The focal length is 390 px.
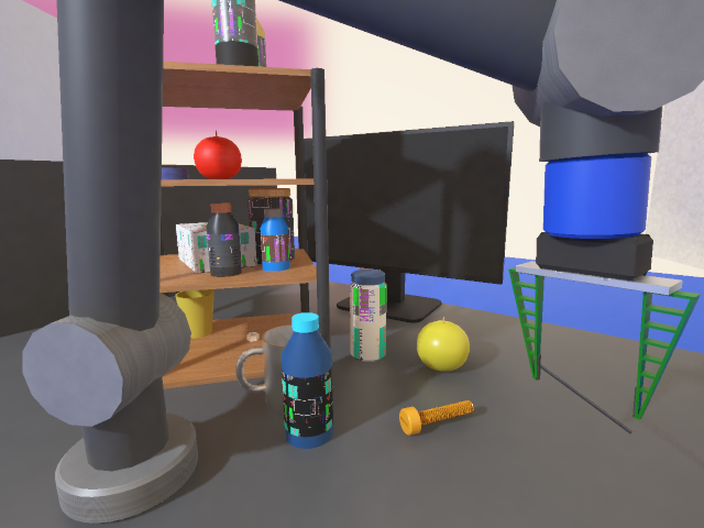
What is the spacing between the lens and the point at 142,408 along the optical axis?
36.7 centimetres

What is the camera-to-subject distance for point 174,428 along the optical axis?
0.43m

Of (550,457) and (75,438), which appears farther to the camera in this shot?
(75,438)

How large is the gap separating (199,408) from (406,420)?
0.28 m

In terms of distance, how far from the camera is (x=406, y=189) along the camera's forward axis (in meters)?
0.87

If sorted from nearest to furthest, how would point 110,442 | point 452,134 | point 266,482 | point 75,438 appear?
point 110,442 < point 266,482 < point 75,438 < point 452,134

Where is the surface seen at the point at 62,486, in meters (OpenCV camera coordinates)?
(-0.260, 0.200, 0.349)

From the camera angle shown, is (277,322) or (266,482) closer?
(266,482)

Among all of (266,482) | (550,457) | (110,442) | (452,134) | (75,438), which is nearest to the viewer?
(110,442)

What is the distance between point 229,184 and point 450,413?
41.9 cm

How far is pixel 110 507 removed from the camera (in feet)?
1.12

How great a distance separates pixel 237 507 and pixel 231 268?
1.098 feet

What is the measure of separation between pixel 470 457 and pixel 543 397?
0.597ft

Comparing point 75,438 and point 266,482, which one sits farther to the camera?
point 75,438

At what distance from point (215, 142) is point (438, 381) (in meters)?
0.53

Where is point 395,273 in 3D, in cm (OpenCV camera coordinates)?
(10.4, 2.2, 93.3)

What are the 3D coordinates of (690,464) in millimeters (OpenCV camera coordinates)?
(359, 213, 413)

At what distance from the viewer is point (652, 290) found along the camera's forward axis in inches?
10.08

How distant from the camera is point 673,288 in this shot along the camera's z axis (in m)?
0.25

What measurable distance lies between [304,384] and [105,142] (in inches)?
11.57

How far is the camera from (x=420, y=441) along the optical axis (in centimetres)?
45.4

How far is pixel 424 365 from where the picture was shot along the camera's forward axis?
2.103ft

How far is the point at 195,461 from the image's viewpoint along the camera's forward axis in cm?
41.0
